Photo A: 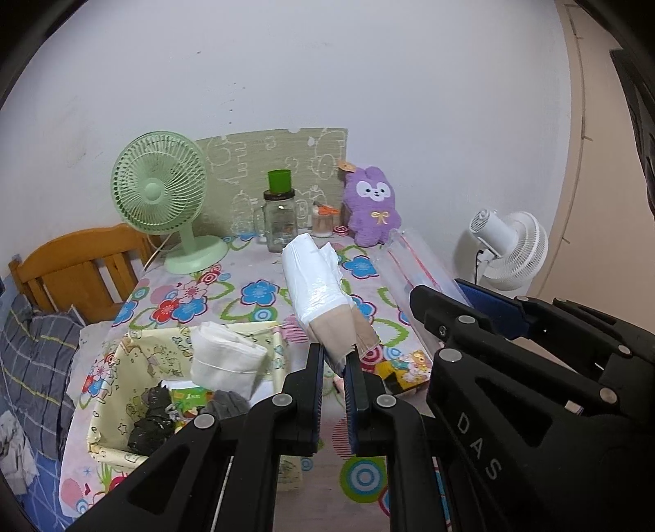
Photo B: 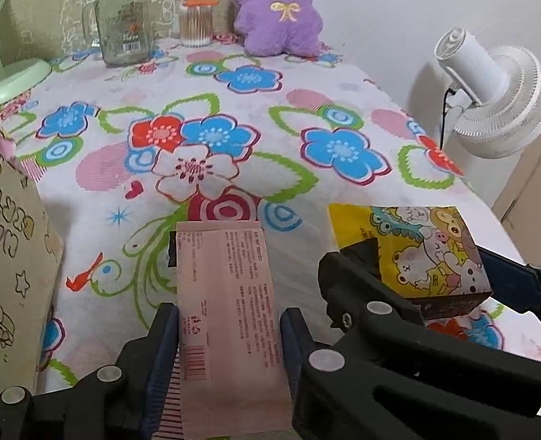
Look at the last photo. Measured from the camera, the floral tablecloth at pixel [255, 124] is 300 millimetres away.
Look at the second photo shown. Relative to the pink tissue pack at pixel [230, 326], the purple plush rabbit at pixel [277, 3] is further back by 292 millimetres.
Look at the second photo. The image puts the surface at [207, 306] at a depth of 119 millimetres.
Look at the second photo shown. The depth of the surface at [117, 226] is 201 millimetres.
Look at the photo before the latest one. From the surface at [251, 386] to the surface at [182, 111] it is 654 millimetres.
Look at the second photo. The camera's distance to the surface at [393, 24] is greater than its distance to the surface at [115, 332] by 435 millimetres.
